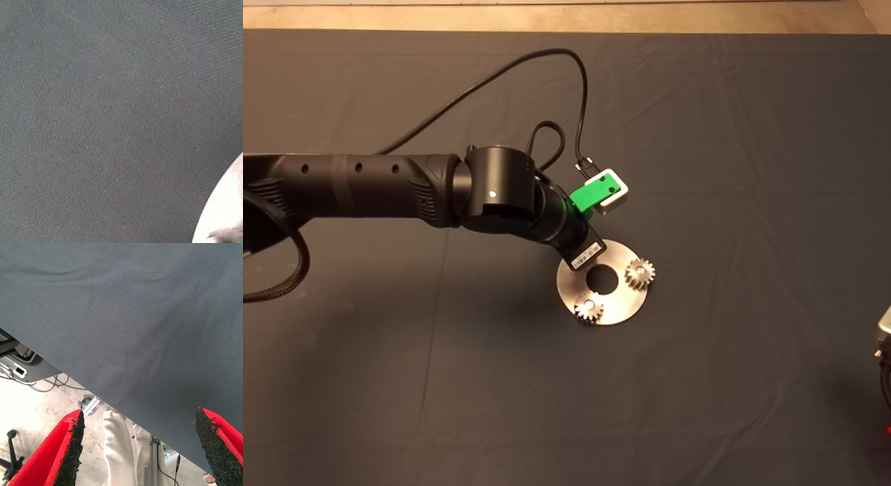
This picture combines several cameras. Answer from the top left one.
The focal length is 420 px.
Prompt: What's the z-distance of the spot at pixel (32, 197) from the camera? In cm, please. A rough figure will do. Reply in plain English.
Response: Looking through the camera, the spot at pixel (32, 197) is about 15cm away.

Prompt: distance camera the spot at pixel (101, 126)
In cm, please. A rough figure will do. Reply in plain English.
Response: The estimated depth of the spot at pixel (101, 126) from the camera is 15cm.

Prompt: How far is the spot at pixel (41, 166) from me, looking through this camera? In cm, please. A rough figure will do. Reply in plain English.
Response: The distance from the camera to the spot at pixel (41, 166) is 15cm.

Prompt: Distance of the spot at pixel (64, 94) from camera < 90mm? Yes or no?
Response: No

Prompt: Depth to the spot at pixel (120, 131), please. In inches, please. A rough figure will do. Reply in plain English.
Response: From the lens, the spot at pixel (120, 131) is about 6in away.

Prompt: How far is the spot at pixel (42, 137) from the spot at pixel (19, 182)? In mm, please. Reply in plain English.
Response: A string stretched from the spot at pixel (42, 137) to the spot at pixel (19, 182) would measure 18mm.

